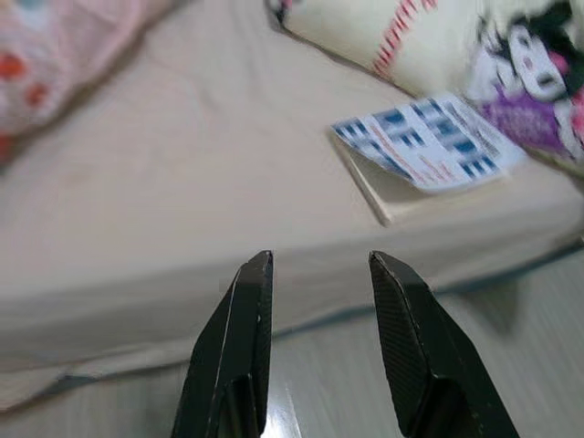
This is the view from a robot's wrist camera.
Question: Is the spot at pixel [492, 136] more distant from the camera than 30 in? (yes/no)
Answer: no

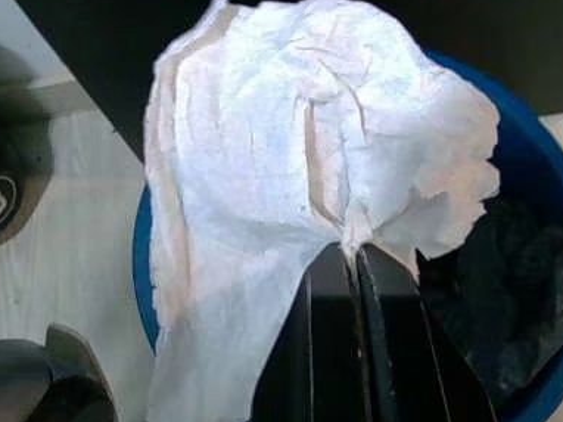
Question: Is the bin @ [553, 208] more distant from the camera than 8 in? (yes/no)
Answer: yes

